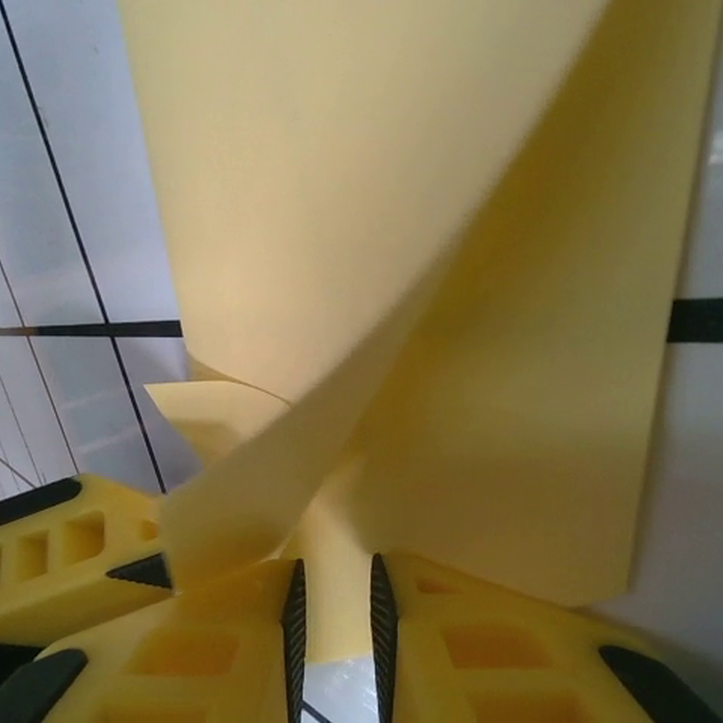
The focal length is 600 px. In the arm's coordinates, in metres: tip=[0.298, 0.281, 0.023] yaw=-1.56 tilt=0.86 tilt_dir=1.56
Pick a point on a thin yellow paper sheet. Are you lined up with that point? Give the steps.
Thin yellow paper sheet: pixel (329, 143)
Spot straight below the gripper: (382, 558)
Gap right in the picture ≈ -0.009 m
Gap up in the picture ≈ 0.064 m
Picture right, in the arm's axes = (cos(yaw), sin(yaw)) = (cos(-1.56), sin(-1.56)) = (0.011, -1.000)
Picture up, in the arm's axes = (-sin(yaw), cos(yaw)) = (1.000, 0.011)
Move = gap right × picture right + gap up × picture up = -0.009 × (0.011, -1.000) + 0.064 × (1.000, 0.011) = (0.064, 0.010) m
Goal = tip + move = (0.298, 0.281) + (0.064, 0.010) = (0.362, 0.291) m
Length of the move = √(0.064² + 0.010²) = 0.065 m
Lined up (within 0.02 m)? 0.065 ≥ 0.02, so no
